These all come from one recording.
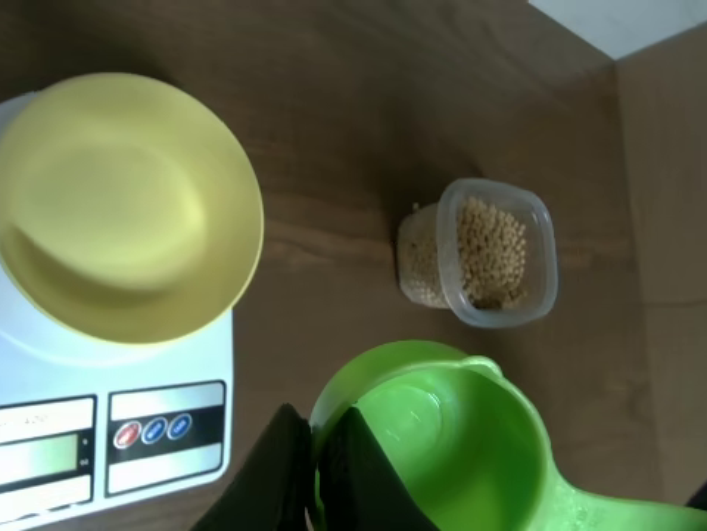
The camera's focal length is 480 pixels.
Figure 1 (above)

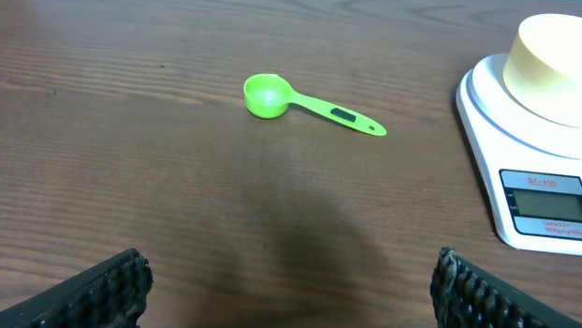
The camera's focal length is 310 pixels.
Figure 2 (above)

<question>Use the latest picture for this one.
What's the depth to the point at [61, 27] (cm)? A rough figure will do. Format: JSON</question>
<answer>{"value_cm": 38}</answer>
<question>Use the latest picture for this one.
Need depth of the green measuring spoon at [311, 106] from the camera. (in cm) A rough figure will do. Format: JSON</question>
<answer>{"value_cm": 29}</answer>
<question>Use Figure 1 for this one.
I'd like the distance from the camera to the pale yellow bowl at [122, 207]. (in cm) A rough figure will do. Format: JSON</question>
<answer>{"value_cm": 23}</answer>
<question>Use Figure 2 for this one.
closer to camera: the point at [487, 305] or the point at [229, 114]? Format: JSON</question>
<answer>{"value": "point at [487, 305]"}</answer>
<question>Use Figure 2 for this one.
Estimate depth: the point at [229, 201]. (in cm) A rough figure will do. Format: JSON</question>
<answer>{"value_cm": 24}</answer>
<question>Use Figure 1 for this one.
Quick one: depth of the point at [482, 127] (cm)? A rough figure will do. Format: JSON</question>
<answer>{"value_cm": 55}</answer>
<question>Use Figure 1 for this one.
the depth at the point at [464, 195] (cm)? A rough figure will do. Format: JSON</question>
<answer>{"value_cm": 39}</answer>
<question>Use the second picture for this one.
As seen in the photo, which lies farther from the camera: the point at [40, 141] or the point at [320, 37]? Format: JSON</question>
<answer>{"value": "point at [320, 37]"}</answer>
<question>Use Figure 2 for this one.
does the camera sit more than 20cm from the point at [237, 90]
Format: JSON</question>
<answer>{"value": true}</answer>
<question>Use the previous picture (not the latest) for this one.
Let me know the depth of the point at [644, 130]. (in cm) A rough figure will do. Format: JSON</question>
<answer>{"value_cm": 80}</answer>
